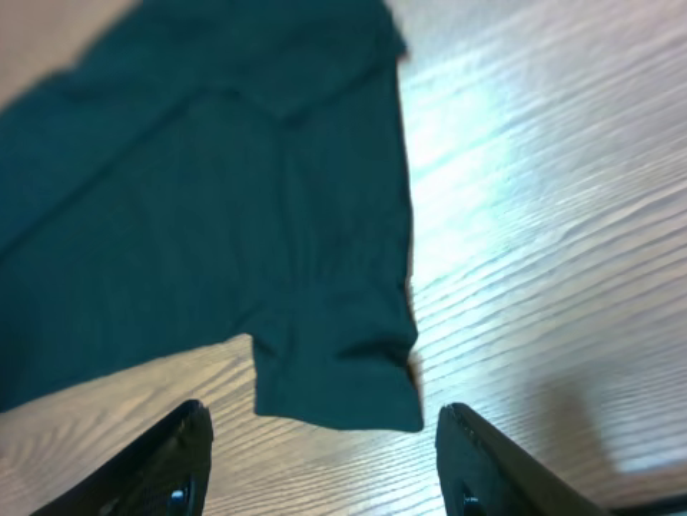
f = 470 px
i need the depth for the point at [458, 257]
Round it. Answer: Maybe 38 cm.
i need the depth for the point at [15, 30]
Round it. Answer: Maybe 52 cm.
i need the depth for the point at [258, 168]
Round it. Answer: Maybe 43 cm.
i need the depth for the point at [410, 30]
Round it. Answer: Maybe 39 cm.
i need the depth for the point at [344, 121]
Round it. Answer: Maybe 40 cm.
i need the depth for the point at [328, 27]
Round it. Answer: Maybe 41 cm.
